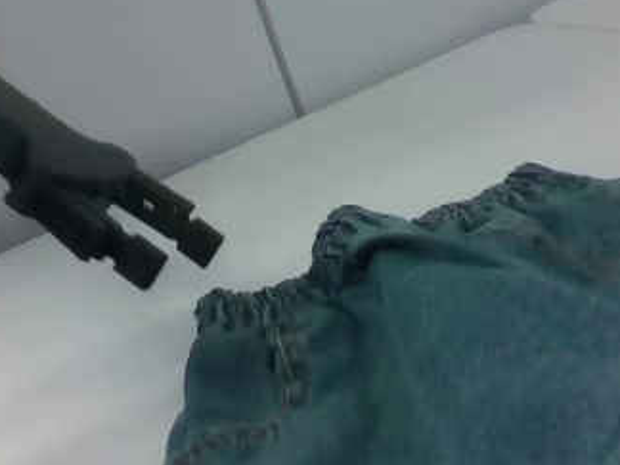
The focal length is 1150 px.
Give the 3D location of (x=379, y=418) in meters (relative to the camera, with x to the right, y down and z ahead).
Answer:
(0.027, 0.071, 0.448)

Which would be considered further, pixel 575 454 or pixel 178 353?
pixel 178 353

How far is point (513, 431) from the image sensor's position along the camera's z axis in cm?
40.9

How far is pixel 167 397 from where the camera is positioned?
53.8 cm

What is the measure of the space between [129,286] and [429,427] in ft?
0.998

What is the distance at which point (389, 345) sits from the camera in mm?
492

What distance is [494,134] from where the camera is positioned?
718 millimetres

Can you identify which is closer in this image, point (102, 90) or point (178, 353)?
point (178, 353)

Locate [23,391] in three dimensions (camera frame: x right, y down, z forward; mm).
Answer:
(-149, 83, 602)

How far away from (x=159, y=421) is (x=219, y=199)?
287 mm

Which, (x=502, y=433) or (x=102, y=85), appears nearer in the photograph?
(x=502, y=433)

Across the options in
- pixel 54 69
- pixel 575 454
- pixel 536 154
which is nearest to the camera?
pixel 575 454

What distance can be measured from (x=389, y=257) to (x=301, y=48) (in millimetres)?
376

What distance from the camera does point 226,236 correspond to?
2.339 ft

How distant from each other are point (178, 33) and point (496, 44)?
0.247 metres

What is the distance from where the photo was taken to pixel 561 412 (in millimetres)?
408

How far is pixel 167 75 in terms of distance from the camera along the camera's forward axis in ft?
2.793

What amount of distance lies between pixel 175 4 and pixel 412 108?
0.187m

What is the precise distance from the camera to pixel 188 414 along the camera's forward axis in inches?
19.30

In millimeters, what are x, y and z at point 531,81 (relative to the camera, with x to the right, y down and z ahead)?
(150, -103, 792)

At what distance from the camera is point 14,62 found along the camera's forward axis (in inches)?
31.80

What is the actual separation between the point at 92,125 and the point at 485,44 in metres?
0.312

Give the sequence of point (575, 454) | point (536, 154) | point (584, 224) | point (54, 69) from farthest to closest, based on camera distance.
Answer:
point (54, 69) > point (536, 154) > point (584, 224) > point (575, 454)
